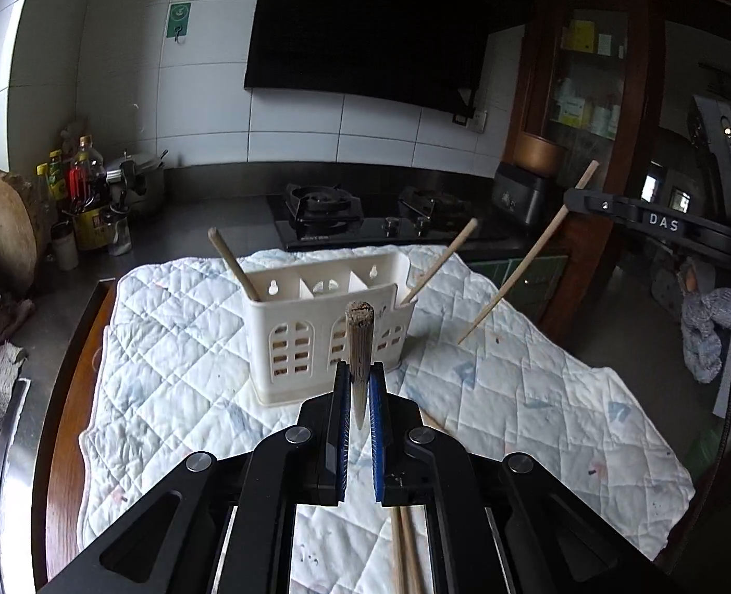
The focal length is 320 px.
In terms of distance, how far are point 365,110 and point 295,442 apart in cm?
119.2

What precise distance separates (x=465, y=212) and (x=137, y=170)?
1.04 metres

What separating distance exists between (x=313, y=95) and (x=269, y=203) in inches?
16.32

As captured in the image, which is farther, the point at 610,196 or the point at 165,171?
the point at 165,171

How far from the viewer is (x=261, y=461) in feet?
0.20

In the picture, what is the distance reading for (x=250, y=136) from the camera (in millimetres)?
933

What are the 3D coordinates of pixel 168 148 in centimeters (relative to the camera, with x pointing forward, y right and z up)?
(83.2, -65.1, 48.6)

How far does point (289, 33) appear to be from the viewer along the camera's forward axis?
70.9 cm

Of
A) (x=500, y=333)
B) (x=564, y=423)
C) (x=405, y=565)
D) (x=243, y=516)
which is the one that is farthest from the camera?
(x=500, y=333)

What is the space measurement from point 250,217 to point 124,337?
576mm

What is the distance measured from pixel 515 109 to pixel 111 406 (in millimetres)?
1715

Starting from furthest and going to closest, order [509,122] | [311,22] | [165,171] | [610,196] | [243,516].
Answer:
[509,122]
[165,171]
[311,22]
[610,196]
[243,516]

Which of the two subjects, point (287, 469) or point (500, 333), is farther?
point (500, 333)

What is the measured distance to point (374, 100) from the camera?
1.02m

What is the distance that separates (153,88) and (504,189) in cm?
129.9

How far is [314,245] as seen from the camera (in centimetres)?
74.1

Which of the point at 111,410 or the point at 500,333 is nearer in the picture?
the point at 111,410

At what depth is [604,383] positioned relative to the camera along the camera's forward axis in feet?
1.25

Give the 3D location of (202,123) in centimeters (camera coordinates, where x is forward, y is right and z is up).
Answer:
(83.9, -52.8, 56.2)

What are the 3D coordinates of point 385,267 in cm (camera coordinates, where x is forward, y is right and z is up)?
(38.1, 2.4, 3.6)

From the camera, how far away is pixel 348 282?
1.199 feet

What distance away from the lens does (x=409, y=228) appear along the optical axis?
0.95 meters

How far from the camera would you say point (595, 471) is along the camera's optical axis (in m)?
0.28
